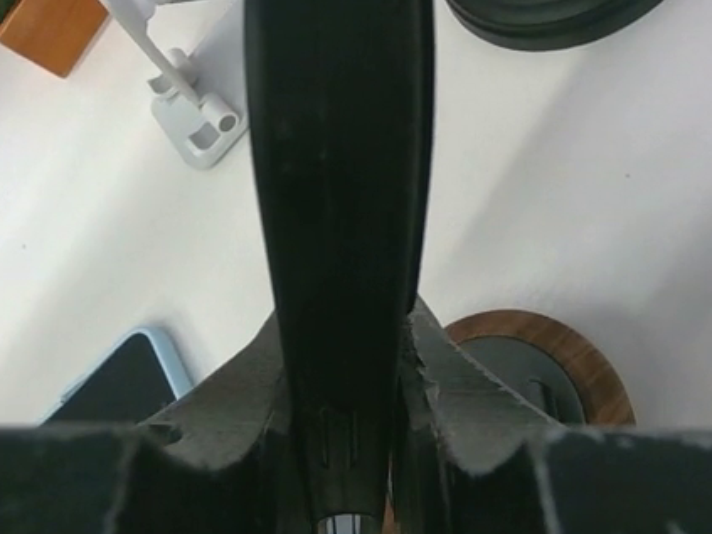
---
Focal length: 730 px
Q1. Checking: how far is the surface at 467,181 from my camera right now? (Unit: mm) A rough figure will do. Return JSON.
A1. {"answer_mm": 280}

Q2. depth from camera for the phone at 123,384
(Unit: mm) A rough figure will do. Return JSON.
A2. {"answer_mm": 333}

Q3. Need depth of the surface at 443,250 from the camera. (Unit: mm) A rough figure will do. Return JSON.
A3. {"answer_mm": 277}

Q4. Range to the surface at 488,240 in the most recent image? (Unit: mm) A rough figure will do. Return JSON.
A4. {"answer_mm": 269}

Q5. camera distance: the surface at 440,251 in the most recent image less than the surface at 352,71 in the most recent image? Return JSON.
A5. {"answer": false}

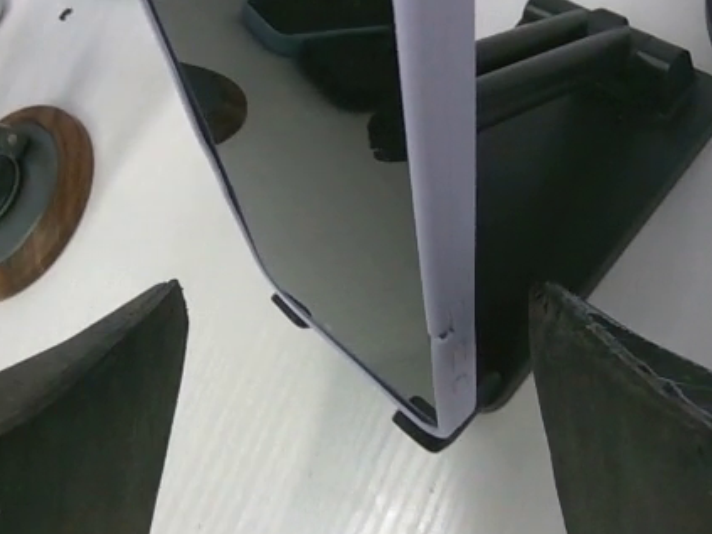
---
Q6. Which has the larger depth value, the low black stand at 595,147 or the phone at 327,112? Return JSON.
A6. {"answer": "low black stand"}

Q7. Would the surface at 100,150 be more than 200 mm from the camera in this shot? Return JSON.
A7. {"answer": true}

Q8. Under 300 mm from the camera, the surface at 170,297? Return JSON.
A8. {"answer": true}

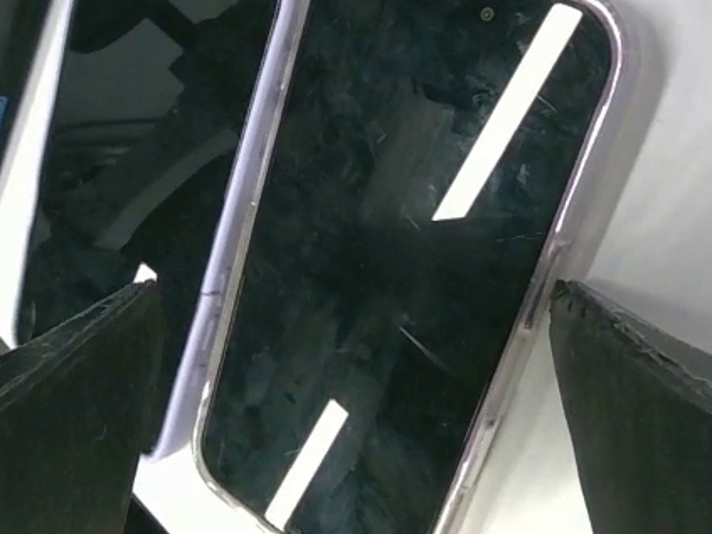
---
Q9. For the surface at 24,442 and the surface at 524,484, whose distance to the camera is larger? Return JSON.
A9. {"answer": "surface at 524,484"}

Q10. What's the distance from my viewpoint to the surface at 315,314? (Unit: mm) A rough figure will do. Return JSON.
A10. {"answer_mm": 176}

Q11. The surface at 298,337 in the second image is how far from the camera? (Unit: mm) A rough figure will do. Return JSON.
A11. {"answer_mm": 239}

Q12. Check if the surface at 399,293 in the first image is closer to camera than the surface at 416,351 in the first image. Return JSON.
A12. {"answer": true}

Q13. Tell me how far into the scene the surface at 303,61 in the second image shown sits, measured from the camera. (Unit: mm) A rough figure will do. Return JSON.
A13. {"answer_mm": 103}

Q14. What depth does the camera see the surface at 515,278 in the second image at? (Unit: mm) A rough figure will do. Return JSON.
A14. {"answer_mm": 205}

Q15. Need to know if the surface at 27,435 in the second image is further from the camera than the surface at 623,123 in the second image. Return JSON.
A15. {"answer": false}

